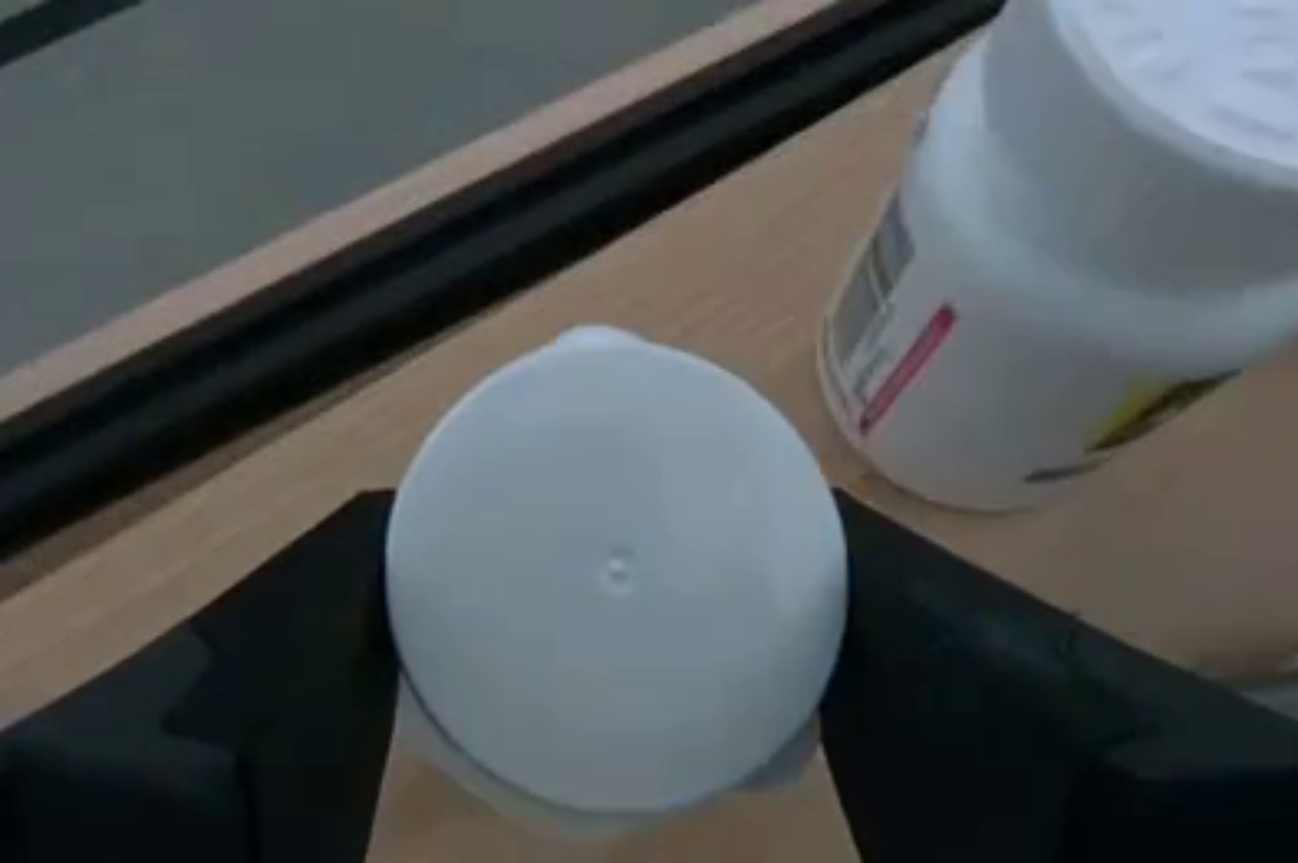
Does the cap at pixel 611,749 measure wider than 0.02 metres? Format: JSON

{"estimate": true}

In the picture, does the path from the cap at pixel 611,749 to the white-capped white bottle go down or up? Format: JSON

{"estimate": "up"}

